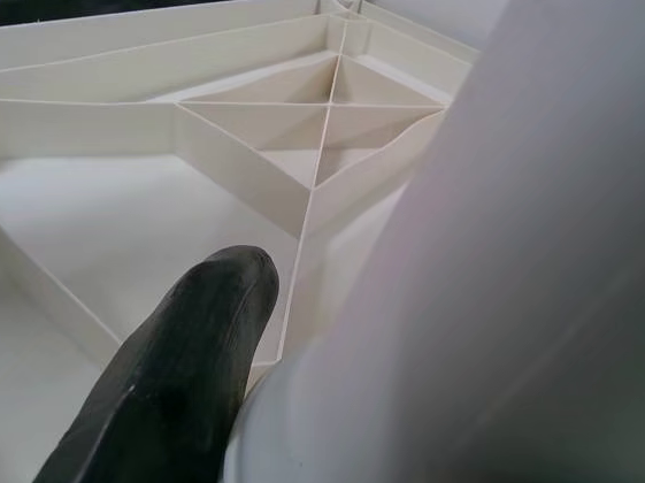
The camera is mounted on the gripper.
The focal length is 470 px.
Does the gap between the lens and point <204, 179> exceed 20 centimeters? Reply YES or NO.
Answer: YES
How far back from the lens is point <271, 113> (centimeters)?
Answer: ~27.5 centimeters
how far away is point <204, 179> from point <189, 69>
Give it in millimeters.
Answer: ~124 millimeters
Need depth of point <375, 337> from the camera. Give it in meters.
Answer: ~0.065 meters
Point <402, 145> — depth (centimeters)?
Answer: ~28.1 centimeters
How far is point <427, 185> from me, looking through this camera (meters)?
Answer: ~0.060 meters
